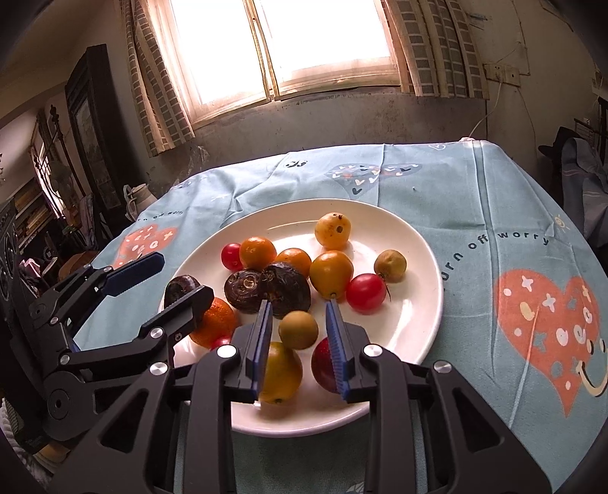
- the cherry tomatoes at (366, 293) or the tablecloth at (494, 198) farther away: the tablecloth
- closer one (the small oranges at (257, 253), the plate at (418, 243)): the plate
- camera-to-spot at (216, 357) distance: 7.3 centimeters
- camera depth of the spot at (206, 149): 111.1 centimeters
- the spot at (442, 290) depth estimate: 14.2 centimeters
- depth to the spot at (181, 382): 6.4 centimeters
